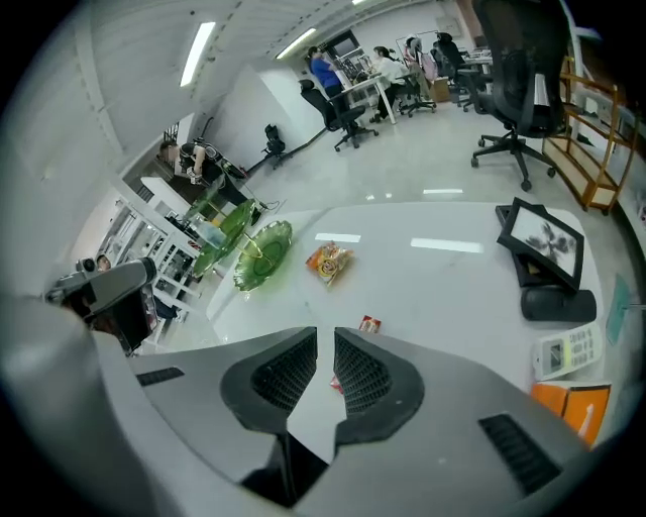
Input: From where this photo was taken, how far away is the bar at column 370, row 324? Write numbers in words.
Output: two hundred four millimetres
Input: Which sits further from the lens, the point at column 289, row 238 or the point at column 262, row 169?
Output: the point at column 262, row 169
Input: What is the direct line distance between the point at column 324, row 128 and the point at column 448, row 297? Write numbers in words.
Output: five thousand four hundred three millimetres
